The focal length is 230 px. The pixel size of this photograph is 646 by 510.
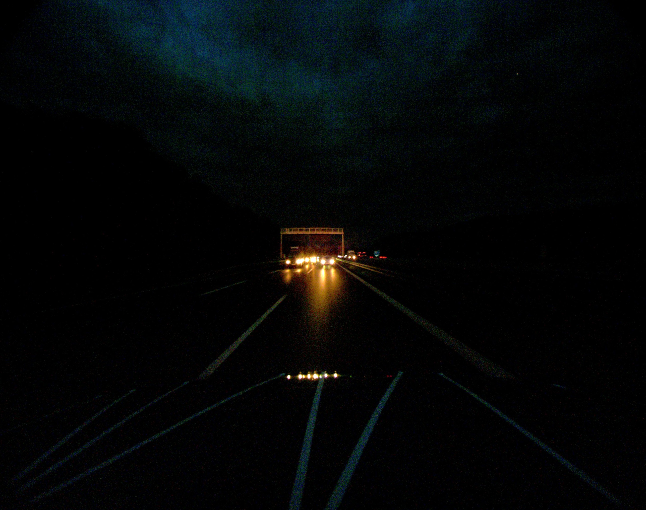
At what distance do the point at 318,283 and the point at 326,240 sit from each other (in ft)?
167

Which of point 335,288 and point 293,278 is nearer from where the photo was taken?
point 335,288

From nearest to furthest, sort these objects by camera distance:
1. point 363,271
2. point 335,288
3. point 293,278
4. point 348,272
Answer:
1. point 335,288
2. point 293,278
3. point 363,271
4. point 348,272

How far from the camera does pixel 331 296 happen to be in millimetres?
9022

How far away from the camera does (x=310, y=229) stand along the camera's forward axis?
198ft

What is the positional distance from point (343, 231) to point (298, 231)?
11840mm

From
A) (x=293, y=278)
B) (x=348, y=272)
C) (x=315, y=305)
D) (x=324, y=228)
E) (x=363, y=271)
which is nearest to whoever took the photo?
(x=315, y=305)

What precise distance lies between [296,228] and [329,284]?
50.2 m

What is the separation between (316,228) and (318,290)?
5021cm

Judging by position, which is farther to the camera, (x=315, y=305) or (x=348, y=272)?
(x=348, y=272)

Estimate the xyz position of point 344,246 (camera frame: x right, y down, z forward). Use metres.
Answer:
(5.60, -2.19, 60.18)

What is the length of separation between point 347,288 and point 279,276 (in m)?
8.95

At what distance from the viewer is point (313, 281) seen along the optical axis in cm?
1455

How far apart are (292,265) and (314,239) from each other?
105ft

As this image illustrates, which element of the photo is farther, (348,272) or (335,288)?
(348,272)

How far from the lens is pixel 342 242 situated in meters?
64.7

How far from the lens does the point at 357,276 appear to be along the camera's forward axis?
1726 cm

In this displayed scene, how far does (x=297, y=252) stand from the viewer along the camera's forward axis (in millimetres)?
31675

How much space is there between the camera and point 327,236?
6160cm

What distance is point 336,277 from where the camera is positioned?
667 inches

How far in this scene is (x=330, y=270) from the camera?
78.4 ft

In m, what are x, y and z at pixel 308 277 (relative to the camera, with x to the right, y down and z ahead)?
(-1.04, 1.69, 16.87)

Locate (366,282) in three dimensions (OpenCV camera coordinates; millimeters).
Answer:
(2552, 1598, 13294)
